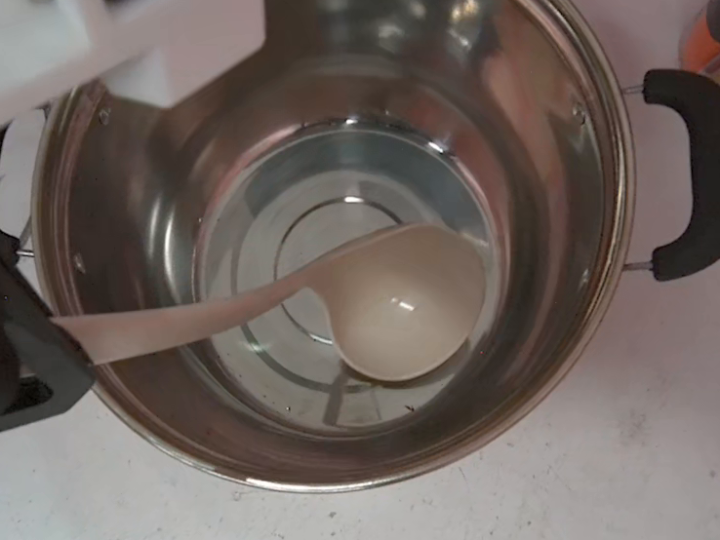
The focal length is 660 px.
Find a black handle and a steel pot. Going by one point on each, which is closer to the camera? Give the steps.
Black handle: pixel (694, 96), depth ≈ 27.0 cm
Steel pot: pixel (426, 92), depth ≈ 37.9 cm
Compare the depths: 27.0 < 37.9
Answer: black handle
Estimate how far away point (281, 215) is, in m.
0.42
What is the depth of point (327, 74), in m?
0.39
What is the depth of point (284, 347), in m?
0.40
